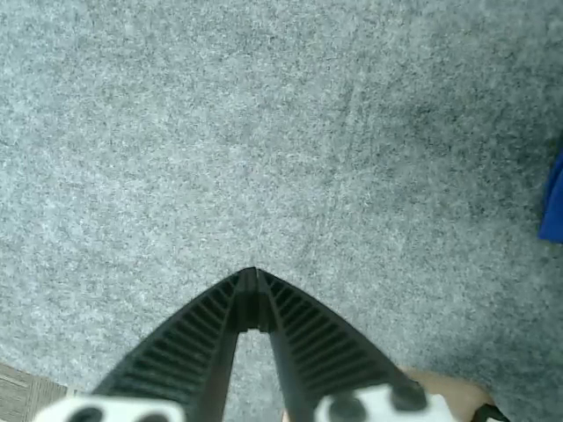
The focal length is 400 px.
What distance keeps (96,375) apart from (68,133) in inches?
6.48

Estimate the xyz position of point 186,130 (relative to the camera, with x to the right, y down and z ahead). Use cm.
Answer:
(-5.7, -5.0, 24.3)

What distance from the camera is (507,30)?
0.694ft

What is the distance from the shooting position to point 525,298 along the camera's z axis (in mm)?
230

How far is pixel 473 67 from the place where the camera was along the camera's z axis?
21.7cm

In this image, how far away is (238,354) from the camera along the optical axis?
0.26 m

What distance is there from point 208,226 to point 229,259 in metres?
0.03

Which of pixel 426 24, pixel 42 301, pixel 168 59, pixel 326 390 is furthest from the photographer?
pixel 42 301

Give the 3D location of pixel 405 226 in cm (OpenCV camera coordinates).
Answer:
(7.4, 0.8, 23.3)

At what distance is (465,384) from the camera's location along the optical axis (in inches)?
9.32

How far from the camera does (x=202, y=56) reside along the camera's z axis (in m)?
0.23

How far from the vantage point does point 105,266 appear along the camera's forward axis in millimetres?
262

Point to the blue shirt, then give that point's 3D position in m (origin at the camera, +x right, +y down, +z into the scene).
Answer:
[554,202], at (0.148, -0.005, 0.214)

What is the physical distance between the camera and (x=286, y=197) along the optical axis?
0.788ft

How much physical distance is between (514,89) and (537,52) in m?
0.02

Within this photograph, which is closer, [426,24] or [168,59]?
[426,24]

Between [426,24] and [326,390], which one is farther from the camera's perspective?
[426,24]

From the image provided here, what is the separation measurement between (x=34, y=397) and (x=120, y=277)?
1095 mm
